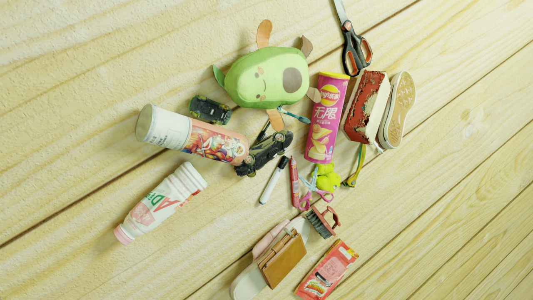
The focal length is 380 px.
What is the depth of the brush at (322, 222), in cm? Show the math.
Edge pixels: (313, 205), (334, 235)
True size across the view ≈ 9.9 cm
Size in the image = √((334 − 313)² + (235 − 205)²) = 37 px
Distance = focal length × true size ÷ size in the image = 380 × 9.9 ÷ 37 = 101.7 cm
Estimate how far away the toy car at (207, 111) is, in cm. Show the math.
Edge pixels: (189, 103), (229, 119)
True size across the view ≈ 8.7 cm
Size in the image = √((229 − 189)² + (119 − 103)²) = 43 px
Distance = focal length × true size ÷ size in the image = 380 × 8.7 ÷ 43 = 76.9 cm
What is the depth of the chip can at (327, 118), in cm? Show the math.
Edge pixels: (334, 72), (317, 163)
True size across the view ≈ 21.8 cm
Size in the image = √((334 − 317)² + (163 − 72)²) = 93 px
Distance = focal length × true size ÷ size in the image = 380 × 21.8 ÷ 93 = 89.1 cm
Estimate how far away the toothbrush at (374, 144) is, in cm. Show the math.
Edge pixels: (346, 104), (382, 154)
True size across the view ≈ 16.5 cm
Size in the image = √((382 − 346)² + (154 − 104)²) = 62 px
Distance = focal length × true size ÷ size in the image = 380 × 16.5 ÷ 62 = 101.1 cm
